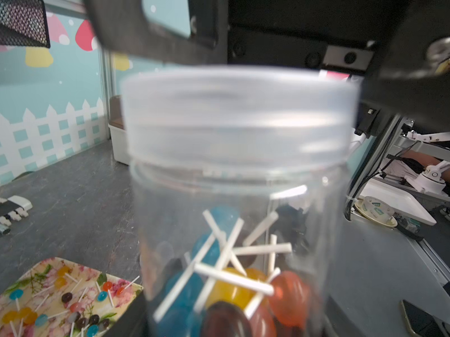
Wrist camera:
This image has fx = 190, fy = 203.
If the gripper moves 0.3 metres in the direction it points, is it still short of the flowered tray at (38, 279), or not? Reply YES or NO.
NO
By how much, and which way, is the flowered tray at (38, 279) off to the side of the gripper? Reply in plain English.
The lateral shift required before the jaws line up with the flowered tray at (38, 279) is 0.344 metres left.
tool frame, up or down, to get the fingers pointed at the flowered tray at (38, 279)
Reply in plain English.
For pointing at the flowered tray at (38, 279), the required vertical shift in the gripper's frame is down.
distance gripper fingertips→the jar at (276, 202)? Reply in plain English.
The Euclidean distance from the gripper fingertips to the jar at (276, 202) is 0.056 metres.
